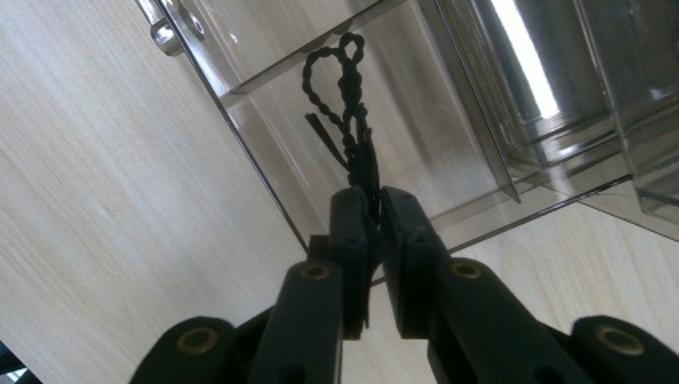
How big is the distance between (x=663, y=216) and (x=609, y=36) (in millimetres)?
100

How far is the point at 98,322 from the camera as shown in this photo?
17.8cm

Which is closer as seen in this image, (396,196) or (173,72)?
(396,196)

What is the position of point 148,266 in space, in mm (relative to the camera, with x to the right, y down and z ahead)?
(-94, 37, 170)

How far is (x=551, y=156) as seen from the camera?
0.515 ft

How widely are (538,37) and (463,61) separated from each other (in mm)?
32

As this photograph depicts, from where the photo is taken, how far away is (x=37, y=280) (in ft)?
0.564

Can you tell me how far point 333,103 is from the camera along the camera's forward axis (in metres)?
0.152

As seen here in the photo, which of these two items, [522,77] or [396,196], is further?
[522,77]

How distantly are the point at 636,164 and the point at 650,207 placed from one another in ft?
0.048

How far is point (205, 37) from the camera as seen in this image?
0.145 meters

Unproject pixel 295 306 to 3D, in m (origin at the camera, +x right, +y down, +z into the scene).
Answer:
(-0.008, 0.020, 0.060)

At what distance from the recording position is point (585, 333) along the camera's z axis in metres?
0.054

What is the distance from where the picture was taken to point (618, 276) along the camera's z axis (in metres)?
0.169

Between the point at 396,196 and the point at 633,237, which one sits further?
the point at 633,237

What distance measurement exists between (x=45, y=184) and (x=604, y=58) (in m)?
0.256

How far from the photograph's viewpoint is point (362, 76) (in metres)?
0.149
